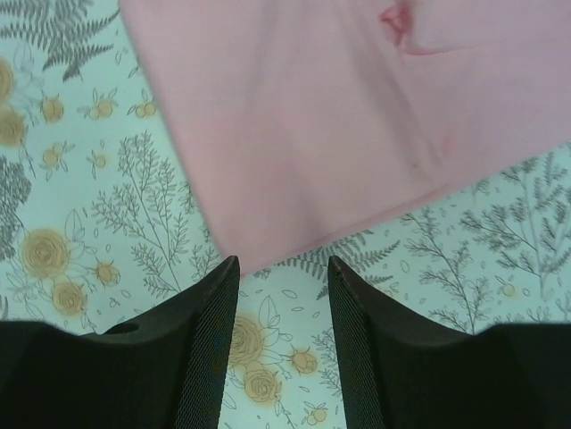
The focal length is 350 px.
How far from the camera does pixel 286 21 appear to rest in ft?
0.888

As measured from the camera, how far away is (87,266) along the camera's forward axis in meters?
0.283

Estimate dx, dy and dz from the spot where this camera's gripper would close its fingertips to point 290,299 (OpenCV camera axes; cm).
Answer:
(0.5, 4.5, 12.7)

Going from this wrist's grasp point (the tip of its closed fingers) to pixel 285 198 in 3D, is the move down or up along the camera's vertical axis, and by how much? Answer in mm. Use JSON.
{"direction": "up", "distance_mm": 34}

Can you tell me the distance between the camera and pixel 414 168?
0.885ft

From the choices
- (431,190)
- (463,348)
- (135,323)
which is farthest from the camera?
(431,190)

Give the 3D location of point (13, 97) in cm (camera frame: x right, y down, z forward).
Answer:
(-22.1, -9.8, 28.1)

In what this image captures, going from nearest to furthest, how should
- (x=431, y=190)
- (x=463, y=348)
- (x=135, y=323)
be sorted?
(x=463, y=348)
(x=135, y=323)
(x=431, y=190)

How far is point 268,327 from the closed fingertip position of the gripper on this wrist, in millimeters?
146

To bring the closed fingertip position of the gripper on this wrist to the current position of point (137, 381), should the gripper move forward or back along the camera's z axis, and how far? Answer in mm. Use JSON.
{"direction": "back", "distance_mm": 95}

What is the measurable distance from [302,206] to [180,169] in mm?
100

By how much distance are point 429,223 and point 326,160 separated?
94 millimetres

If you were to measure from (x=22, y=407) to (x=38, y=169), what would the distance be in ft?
1.016

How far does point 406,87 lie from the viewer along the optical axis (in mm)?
268

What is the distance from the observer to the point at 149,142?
0.278m

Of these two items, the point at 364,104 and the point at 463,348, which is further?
the point at 364,104

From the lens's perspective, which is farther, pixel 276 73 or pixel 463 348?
pixel 276 73

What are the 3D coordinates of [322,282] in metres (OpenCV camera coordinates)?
(0.029, 0.050, 0.275)

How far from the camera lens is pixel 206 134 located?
0.904ft

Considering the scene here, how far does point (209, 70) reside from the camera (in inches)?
10.79

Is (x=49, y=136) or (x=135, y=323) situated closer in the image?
(x=135, y=323)

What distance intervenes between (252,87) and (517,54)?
20.5 cm

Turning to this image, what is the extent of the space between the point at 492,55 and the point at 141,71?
273 millimetres

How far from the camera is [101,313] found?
11.15 inches

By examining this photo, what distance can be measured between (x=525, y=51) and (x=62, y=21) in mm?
363

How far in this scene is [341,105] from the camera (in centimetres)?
27.1

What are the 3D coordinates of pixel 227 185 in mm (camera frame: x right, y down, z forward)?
(-45, -26, 276)
